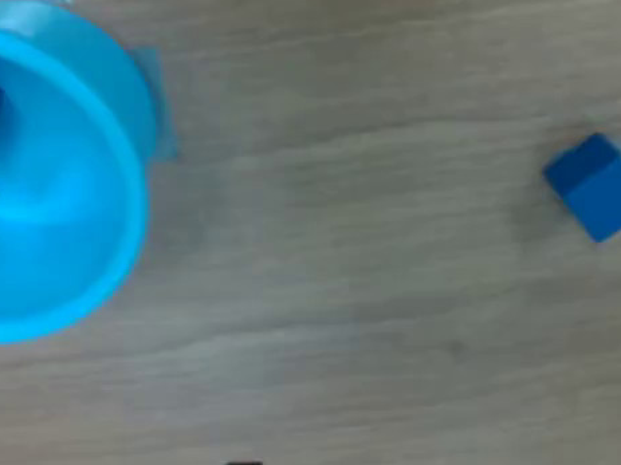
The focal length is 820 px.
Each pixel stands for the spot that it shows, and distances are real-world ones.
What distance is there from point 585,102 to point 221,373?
184mm

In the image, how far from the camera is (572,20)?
0.944ft

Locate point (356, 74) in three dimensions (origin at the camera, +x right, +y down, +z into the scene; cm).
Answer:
(1.7, -5.7, 29.5)

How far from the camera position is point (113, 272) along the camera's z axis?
243 millimetres

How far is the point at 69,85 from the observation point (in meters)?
0.22

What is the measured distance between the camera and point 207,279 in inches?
13.08

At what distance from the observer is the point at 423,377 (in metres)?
0.36

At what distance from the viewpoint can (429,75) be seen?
29.6 cm

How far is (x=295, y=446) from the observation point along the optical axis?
0.37m

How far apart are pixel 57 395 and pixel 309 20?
19.3 cm

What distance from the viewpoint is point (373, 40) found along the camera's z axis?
0.29 meters

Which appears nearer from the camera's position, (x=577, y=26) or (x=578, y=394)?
(x=577, y=26)

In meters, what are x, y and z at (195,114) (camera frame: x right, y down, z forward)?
(-0.042, -0.043, 0.300)

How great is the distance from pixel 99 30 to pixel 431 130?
12.4 cm

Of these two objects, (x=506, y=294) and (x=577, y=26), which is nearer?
(x=577, y=26)

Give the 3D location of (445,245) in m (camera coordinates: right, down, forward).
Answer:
(0.054, 0.005, 0.328)

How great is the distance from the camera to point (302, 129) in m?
0.30

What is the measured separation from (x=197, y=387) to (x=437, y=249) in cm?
11.9

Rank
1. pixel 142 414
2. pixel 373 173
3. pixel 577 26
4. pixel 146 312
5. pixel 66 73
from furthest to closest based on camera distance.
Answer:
pixel 142 414 → pixel 146 312 → pixel 373 173 → pixel 577 26 → pixel 66 73

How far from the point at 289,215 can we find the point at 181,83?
0.214 feet

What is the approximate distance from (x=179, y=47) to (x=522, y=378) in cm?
20.1

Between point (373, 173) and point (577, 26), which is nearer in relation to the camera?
point (577, 26)

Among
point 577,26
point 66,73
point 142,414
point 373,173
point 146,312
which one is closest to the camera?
point 66,73
